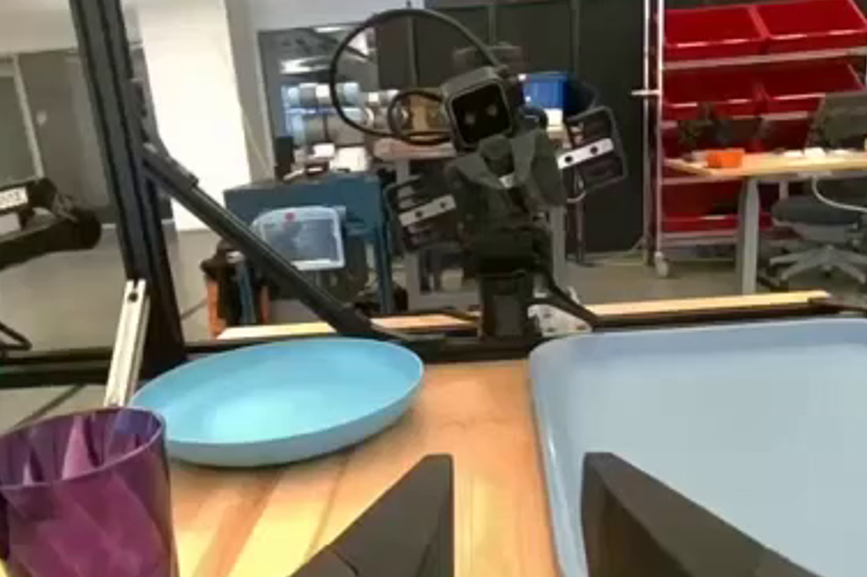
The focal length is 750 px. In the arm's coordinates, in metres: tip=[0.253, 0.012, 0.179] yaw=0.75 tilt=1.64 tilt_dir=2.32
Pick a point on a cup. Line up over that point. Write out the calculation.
Cup: at (65, 481)
Spot straight below the gripper: below the picture
Gap right in the picture ≈ -0.176 m
Gap up in the picture ≈ 0.183 m
Picture right, in the arm's axes = (cos(yaw), sin(yaw)) = (cos(0.75), sin(0.75)) = (0.732, 0.682)
Picture up, in the arm's axes = (-sin(yaw), cos(yaw)) = (-0.682, 0.732)
Move = gap right × picture right + gap up × picture up = -0.176 × (0.732, 0.682) + 0.183 × (-0.682, 0.732) = (-0.254, 0.014) m
Goal = tip + move = (0.253, 0.012) + (-0.254, 0.014) = (-0.001, 0.026) m
Length of the move = √((-0.254)² + 0.014²) = 0.254 m
Lined up before moving (within 0.02 m)? 0.254 ≥ 0.02, so no
